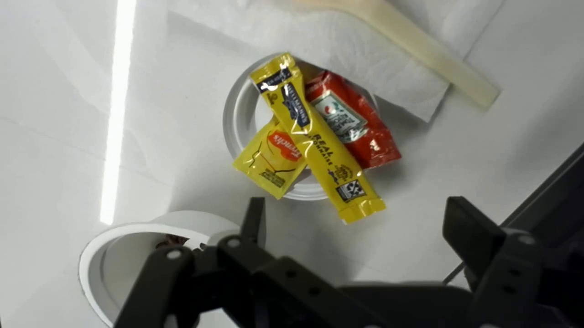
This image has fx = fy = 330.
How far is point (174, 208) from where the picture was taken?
Approximately 262 millimetres.
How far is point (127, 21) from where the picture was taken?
Approximately 196 millimetres.
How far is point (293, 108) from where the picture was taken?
Approximately 185 millimetres.
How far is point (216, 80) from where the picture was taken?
Approximately 205 millimetres.
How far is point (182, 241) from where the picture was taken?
Approximately 274 millimetres.
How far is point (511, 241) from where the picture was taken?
Approximately 115 millimetres.
